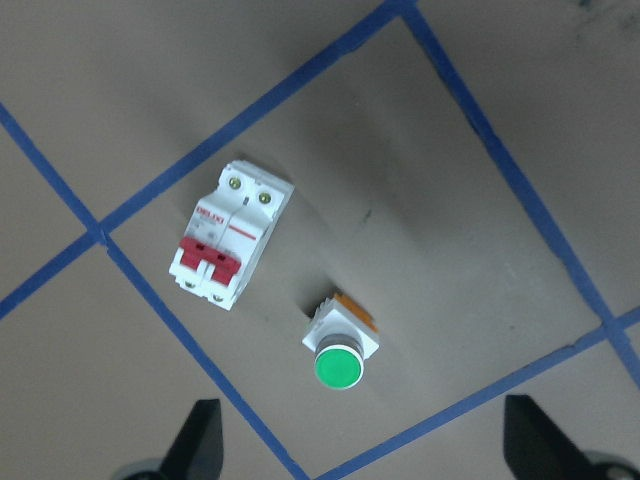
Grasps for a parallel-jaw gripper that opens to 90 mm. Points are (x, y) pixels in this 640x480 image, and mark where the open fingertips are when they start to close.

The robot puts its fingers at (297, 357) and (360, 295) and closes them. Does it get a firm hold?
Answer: Yes

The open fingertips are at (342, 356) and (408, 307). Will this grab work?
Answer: No

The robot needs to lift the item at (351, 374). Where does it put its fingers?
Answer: [[302, 307], [380, 366]]

